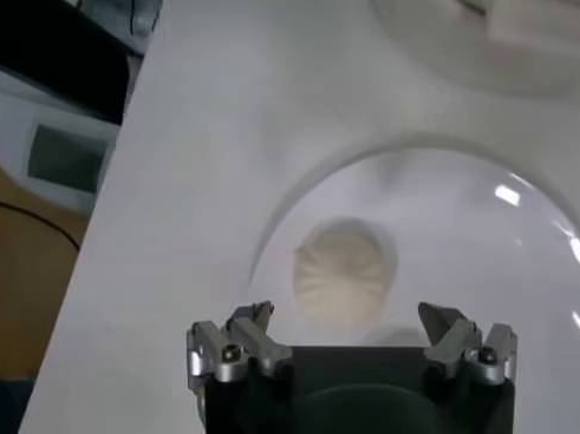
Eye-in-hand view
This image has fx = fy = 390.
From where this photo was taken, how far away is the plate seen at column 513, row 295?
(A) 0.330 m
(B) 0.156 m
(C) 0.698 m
A
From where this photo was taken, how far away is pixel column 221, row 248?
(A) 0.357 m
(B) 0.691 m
A
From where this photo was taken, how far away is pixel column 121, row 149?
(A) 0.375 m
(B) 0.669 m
A
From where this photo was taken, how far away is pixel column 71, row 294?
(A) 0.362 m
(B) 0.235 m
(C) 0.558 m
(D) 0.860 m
A
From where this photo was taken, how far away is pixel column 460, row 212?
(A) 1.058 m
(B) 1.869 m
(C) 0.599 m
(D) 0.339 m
D
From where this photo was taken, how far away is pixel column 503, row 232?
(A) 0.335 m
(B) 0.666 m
A
